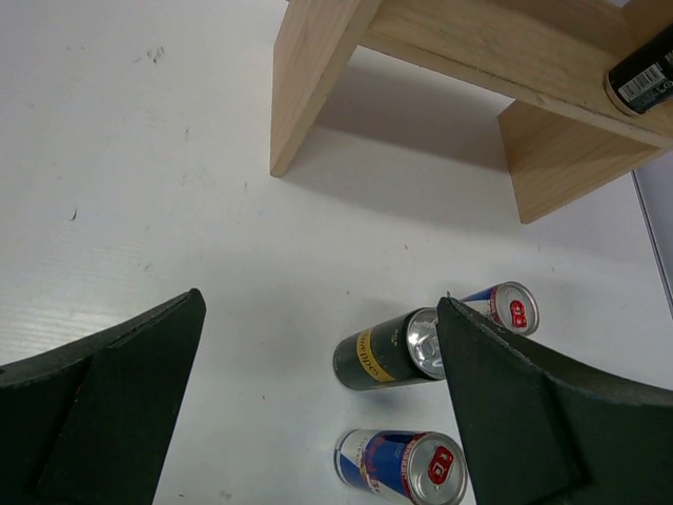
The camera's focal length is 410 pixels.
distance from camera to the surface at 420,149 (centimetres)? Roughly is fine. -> 58 cm.
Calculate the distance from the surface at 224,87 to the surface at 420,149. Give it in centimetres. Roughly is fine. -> 27 cm.
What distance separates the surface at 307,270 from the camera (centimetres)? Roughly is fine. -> 45 cm.
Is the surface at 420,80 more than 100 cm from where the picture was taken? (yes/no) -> No.
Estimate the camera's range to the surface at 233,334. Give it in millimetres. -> 395 mm.
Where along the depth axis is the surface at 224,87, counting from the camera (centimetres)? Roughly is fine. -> 49 cm.
